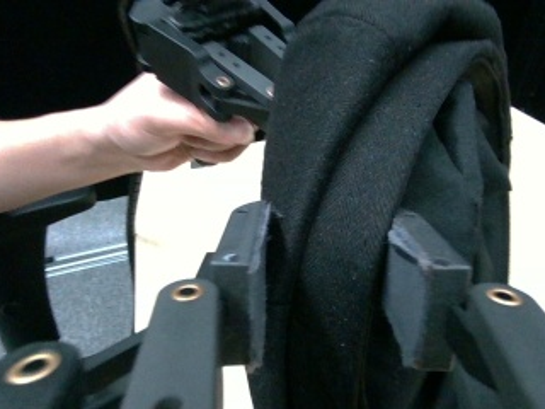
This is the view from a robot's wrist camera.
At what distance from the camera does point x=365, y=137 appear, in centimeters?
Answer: roughly 9.0 cm
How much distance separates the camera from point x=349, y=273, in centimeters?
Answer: roughly 8.6 cm
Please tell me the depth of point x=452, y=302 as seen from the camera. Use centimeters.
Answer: roughly 6.9 cm
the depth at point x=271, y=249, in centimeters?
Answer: roughly 9.7 cm
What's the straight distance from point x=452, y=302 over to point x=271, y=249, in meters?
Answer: roughly 0.045 m
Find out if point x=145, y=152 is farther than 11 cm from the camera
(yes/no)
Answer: yes
